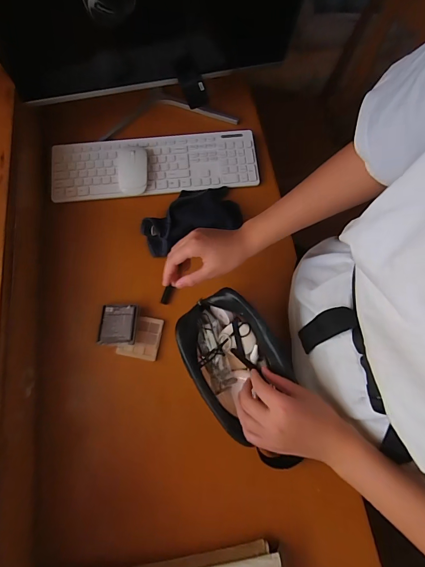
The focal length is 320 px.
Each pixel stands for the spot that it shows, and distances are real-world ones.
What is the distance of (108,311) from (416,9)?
151.0cm

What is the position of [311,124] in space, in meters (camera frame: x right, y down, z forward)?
(0.377, -0.620, 1.162)

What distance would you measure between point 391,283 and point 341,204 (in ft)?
0.567

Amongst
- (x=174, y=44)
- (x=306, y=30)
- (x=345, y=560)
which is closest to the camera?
(x=345, y=560)

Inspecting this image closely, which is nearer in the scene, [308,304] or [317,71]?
[308,304]

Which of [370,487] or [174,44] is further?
[174,44]

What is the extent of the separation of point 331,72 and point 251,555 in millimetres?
1328

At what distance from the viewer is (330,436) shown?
1.326 feet

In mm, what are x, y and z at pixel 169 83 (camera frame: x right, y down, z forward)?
(-89, -418, 600)

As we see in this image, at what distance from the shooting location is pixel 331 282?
451mm

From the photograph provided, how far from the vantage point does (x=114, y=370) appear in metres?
0.671

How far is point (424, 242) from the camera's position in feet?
0.854

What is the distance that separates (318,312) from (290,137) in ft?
3.119

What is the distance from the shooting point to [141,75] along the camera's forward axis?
78.3 centimetres

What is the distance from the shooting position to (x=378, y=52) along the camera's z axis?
1.135 meters

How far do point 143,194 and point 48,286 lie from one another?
26.4cm

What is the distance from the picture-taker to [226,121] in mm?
691

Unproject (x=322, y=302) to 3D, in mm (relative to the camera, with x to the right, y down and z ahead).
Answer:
(145, 20, 444)

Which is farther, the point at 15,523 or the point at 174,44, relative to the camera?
the point at 174,44

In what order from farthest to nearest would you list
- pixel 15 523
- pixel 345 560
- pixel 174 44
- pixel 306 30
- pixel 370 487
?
pixel 306 30 → pixel 174 44 → pixel 345 560 → pixel 15 523 → pixel 370 487

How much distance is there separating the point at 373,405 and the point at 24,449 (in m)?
0.482

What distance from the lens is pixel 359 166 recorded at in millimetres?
403

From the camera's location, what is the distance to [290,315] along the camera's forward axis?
56.8 cm
